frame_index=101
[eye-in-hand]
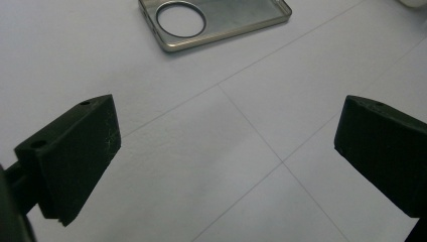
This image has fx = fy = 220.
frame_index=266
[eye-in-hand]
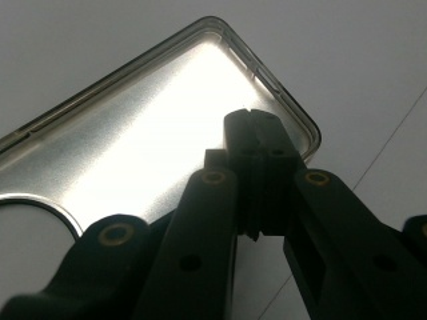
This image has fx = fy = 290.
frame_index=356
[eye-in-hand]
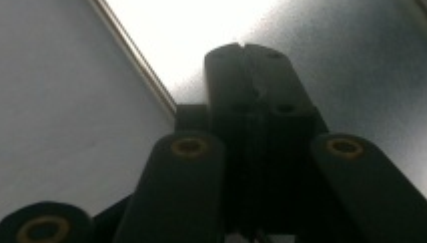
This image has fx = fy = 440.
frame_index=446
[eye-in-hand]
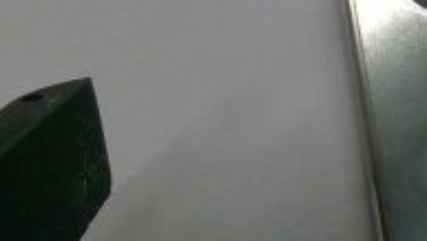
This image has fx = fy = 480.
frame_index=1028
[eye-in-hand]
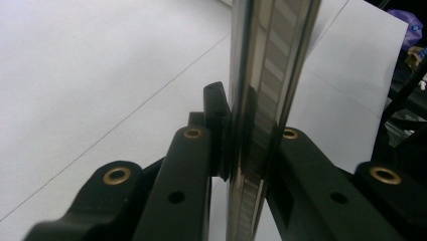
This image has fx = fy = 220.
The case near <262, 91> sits 0.059 metres from the camera.
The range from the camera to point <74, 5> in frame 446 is 0.140 metres.
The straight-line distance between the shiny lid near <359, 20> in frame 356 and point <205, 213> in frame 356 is 0.083 metres.
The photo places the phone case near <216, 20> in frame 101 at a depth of 0.245 metres.
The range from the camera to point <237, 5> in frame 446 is 0.134 metres.
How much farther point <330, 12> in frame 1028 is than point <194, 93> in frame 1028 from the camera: 0.132 metres.
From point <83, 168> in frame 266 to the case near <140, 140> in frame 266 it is 0.026 metres.
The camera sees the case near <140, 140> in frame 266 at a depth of 0.127 metres.
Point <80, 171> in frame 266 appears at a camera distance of 0.122 metres.
